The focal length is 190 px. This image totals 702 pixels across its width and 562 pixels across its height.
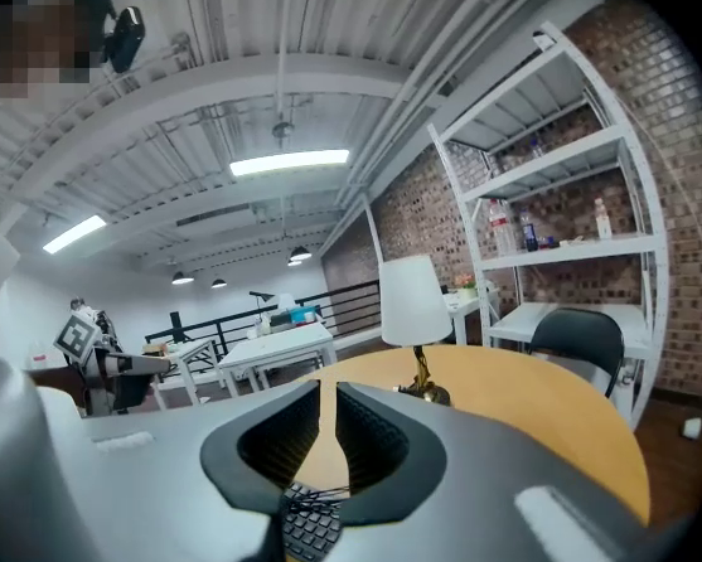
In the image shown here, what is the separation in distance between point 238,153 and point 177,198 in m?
1.343

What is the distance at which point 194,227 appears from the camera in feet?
8.905

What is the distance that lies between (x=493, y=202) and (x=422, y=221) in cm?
141.1

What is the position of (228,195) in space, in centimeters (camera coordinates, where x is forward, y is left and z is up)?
(247.0, 186.7, 135.0)

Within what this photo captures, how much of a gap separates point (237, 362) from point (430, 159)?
2.667 metres

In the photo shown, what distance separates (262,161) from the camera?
5.035ft

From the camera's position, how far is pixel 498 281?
1.508 m

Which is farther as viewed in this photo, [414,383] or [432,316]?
[414,383]

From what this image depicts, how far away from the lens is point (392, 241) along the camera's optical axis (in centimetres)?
300.5

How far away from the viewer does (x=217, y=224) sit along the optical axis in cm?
295.8

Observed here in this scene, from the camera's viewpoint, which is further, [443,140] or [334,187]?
[334,187]

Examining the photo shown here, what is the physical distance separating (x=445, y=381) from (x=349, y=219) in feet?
13.230

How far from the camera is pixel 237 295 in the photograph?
13.359 ft

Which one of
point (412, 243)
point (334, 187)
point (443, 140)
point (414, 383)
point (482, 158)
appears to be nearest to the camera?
point (414, 383)

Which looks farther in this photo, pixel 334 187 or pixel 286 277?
pixel 286 277

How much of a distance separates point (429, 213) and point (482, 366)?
2.019 meters

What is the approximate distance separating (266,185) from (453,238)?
8.939 ft

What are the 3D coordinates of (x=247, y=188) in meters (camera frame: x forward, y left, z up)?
(2.550, 1.580, 1.468)

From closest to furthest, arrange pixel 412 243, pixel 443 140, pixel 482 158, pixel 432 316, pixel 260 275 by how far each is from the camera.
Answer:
pixel 432 316 < pixel 443 140 < pixel 482 158 < pixel 412 243 < pixel 260 275

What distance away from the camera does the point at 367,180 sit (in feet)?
9.788

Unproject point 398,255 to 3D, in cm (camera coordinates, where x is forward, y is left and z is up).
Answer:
(293.3, -74.7, 40.3)

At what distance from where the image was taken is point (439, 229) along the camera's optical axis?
2076 mm

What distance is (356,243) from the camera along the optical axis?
4.300 meters
